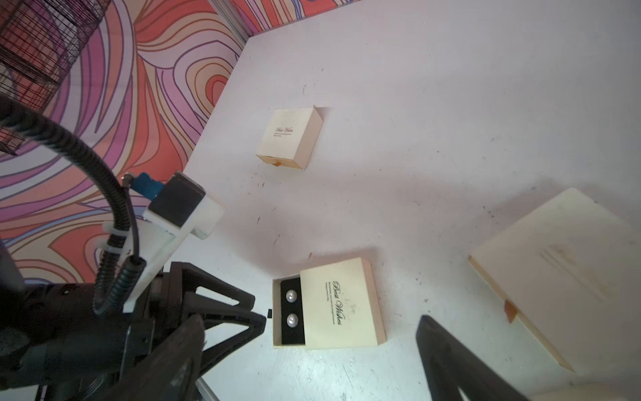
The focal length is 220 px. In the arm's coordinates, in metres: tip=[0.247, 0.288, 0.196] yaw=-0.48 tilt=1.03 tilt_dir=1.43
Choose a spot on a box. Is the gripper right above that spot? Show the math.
Box: at (288, 142)
Spot straight below the gripper: (393, 328)
Error right in the image ~ -0.121 m
Error up in the image ~ 0.253 m
Image right, in the arm's axes = (cos(yaw), sin(yaw)) = (cos(-0.48), sin(-0.48)) = (0.887, -0.462)
Image up, in the arm's axes = (-sin(yaw), cos(yaw)) = (0.462, 0.887)
Move = error right * image right + error up * image up = -0.121 * (0.887, -0.462) + 0.253 * (0.462, 0.887) = (0.010, 0.280) m
Target = tip + move = (0.247, 0.288) + (0.010, 0.280) = (0.257, 0.568) m
Length of the move = sqrt(0.010**2 + 0.280**2) = 0.280 m
Lined up (within 0.02 m)? 0.280 >= 0.02, so no
